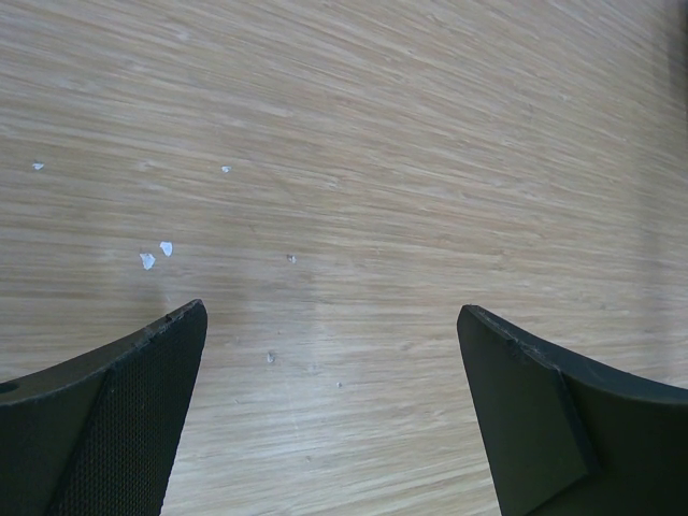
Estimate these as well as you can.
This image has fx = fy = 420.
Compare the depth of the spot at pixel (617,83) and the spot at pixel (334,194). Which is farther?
The spot at pixel (617,83).
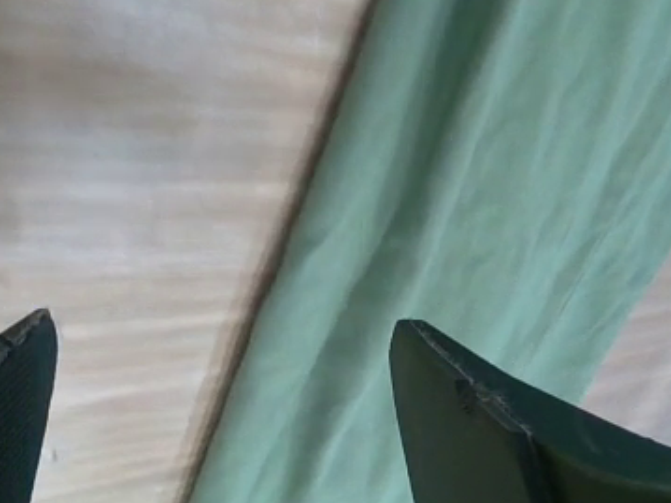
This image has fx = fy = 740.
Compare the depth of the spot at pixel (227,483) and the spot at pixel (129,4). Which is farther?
The spot at pixel (227,483).
